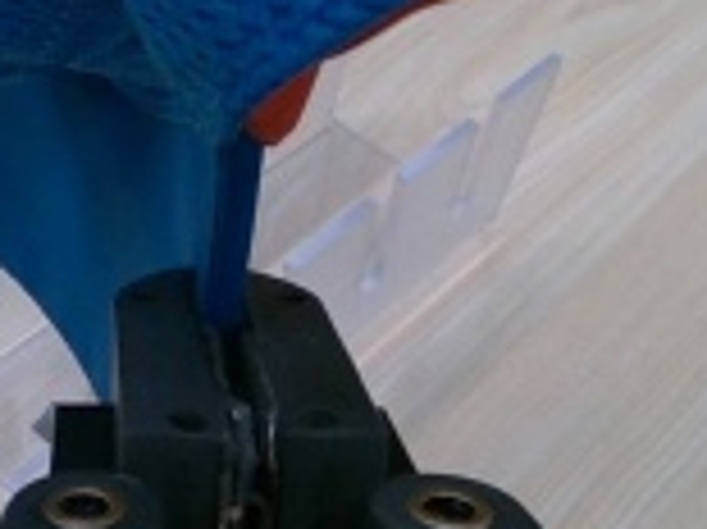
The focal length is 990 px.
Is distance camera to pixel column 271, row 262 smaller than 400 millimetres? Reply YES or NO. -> YES
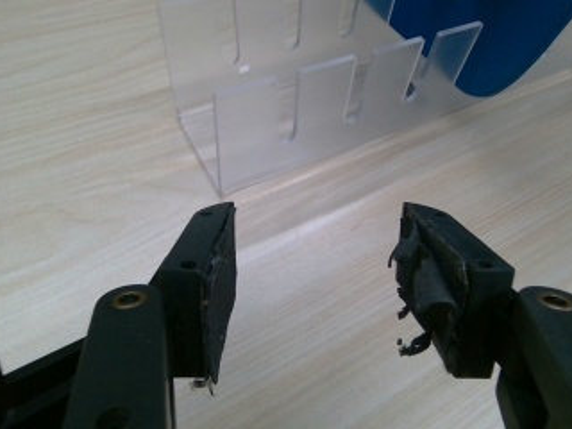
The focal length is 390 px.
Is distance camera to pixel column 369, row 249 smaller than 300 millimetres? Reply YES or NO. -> YES
